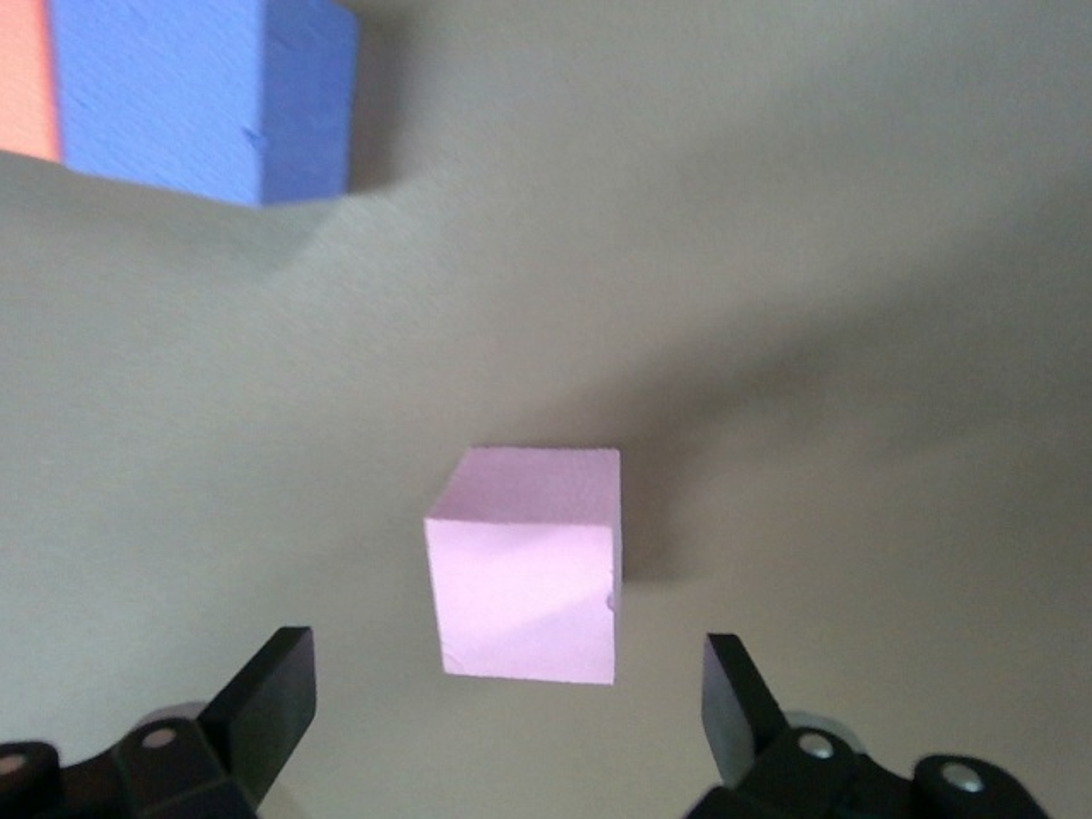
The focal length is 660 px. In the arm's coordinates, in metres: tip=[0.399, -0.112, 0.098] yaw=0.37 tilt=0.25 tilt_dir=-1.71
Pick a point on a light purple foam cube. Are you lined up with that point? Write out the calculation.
Light purple foam cube: pixel (524, 521)
Spot straight below the gripper: (537, 565)
Offset right in the image ≈ -0.004 m
Offset up in the image ≈ 0.014 m
Image right, in the arm's axes = (cos(yaw), sin(yaw)) = (cos(0.37), sin(0.37)) = (0.932, 0.362)
Image up, in the arm's axes = (-sin(yaw), cos(yaw)) = (-0.362, 0.932)
Move = offset right * image right + offset up * image up = -0.004 * (0.932, 0.362) + 0.014 * (-0.362, 0.932) = (-0.009, 0.012) m
Goal = tip + move = (0.399, -0.112) + (-0.009, 0.012) = (0.390, -0.100) m
Length of the move = sqrt((-0.009)^2 + 0.012^2) = 0.015 m
Lined up (within 0.02 m)? 0.015 < 0.02, so yes
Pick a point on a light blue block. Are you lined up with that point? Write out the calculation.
Light blue block: pixel (207, 98)
Spot straight below the gripper: (537, 565)
Offset right in the image ≈ -0.084 m
Offset up in the image ≈ 0.139 m
Image right, in the arm's axes = (cos(yaw), sin(yaw)) = (cos(0.37), sin(0.37)) = (0.932, 0.362)
Image up, in the arm's axes = (-sin(yaw), cos(yaw)) = (-0.362, 0.932)
Move = offset right * image right + offset up * image up = -0.084 * (0.932, 0.362) + 0.139 * (-0.362, 0.932) = (-0.129, 0.099) m
Goal = tip + move = (0.399, -0.112) + (-0.129, 0.099) = (0.270, -0.013) m
Length of the move = sqrt((-0.129)^2 + 0.099^2) = 0.163 m
Lined up (within 0.02 m)? 0.163 >= 0.02, so no
